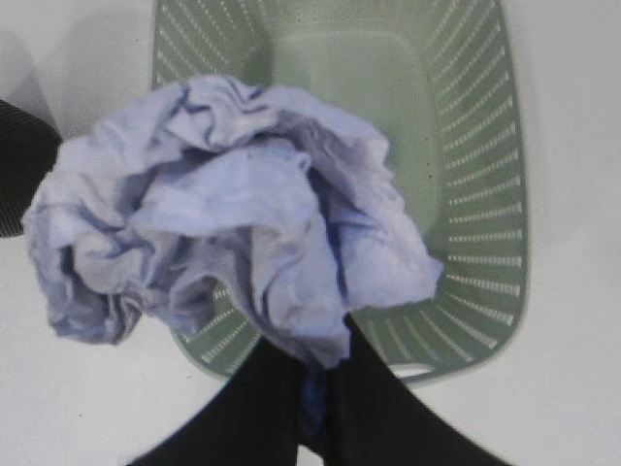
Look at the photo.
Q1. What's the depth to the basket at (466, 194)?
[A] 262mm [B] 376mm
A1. A

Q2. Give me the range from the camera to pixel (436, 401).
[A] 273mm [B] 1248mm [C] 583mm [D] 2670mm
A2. A

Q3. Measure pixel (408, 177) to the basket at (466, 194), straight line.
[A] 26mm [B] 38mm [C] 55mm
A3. B

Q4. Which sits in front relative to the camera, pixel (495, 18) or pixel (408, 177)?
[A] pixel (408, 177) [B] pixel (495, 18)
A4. B

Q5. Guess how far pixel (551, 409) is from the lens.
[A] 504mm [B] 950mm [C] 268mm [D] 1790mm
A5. C

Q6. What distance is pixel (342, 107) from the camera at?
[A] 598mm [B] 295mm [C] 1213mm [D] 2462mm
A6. B

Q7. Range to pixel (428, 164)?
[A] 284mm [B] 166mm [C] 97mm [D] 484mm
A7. A

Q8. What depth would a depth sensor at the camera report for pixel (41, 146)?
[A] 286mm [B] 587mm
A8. A

